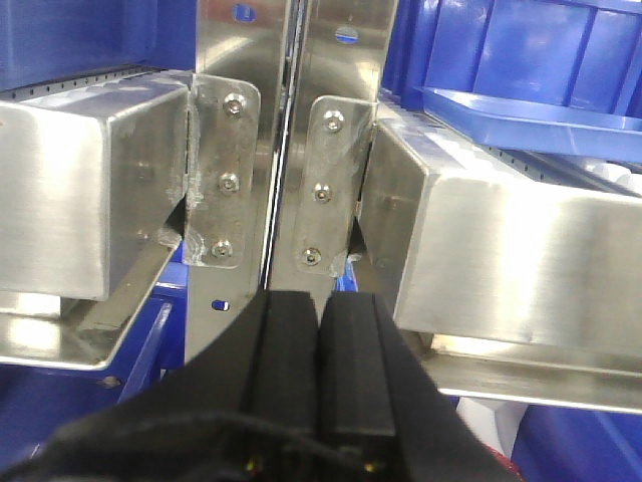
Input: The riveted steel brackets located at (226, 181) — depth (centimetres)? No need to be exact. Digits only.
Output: 30
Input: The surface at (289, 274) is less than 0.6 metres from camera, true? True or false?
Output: true
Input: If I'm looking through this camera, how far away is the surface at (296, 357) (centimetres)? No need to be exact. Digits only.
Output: 9
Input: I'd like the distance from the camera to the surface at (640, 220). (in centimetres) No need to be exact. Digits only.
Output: 19
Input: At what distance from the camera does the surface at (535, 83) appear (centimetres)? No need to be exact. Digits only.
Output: 73
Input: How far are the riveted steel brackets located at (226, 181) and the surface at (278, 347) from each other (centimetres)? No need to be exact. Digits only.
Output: 22
